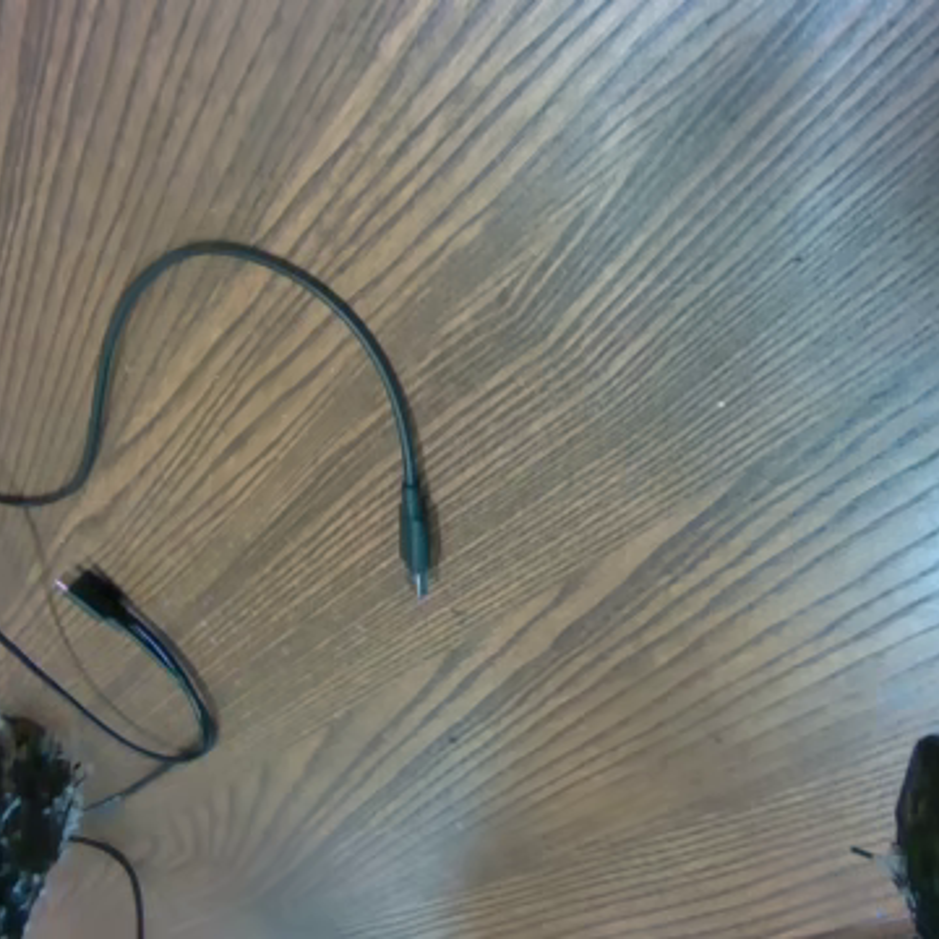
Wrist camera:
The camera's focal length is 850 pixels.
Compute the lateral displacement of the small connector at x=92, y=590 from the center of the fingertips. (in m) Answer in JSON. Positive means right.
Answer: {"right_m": -0.214}
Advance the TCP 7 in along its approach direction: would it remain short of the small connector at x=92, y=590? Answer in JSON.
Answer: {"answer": true}
